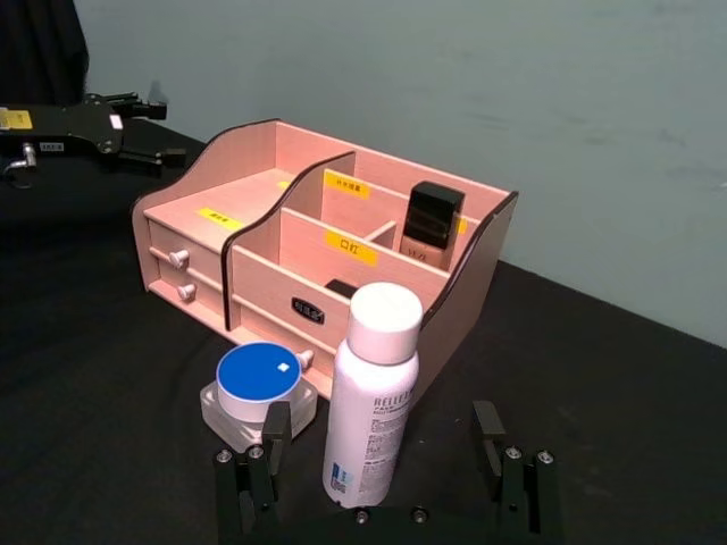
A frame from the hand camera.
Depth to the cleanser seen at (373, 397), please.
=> 0.22 m
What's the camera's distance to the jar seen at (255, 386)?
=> 0.28 m
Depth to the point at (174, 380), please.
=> 0.34 m
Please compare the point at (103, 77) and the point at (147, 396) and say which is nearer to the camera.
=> the point at (147, 396)
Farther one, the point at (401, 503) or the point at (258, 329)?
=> the point at (258, 329)
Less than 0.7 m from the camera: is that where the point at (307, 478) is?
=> yes
